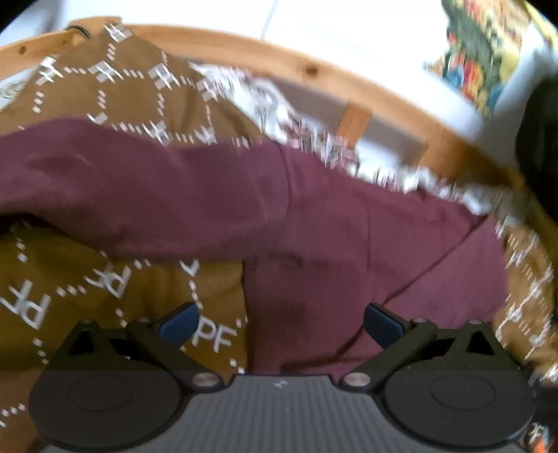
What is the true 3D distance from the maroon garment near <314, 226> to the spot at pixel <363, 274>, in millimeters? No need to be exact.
72 millimetres
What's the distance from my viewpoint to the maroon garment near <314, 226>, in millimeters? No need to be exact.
Depth: 253 millimetres.
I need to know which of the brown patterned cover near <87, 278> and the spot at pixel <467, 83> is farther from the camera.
The spot at pixel <467, 83> is more distant.
